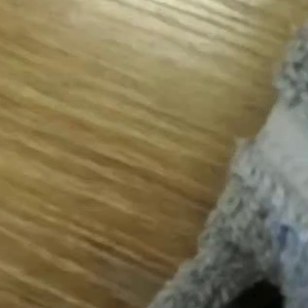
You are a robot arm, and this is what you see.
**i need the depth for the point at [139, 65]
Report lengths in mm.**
161 millimeters

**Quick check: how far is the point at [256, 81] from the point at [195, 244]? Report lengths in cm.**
3.8 centimeters

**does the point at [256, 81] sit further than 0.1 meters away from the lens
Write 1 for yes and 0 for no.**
1

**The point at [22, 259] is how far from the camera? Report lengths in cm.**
16.1 centimeters

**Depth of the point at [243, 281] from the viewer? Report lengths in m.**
0.132 meters

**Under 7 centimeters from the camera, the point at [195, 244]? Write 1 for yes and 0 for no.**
0

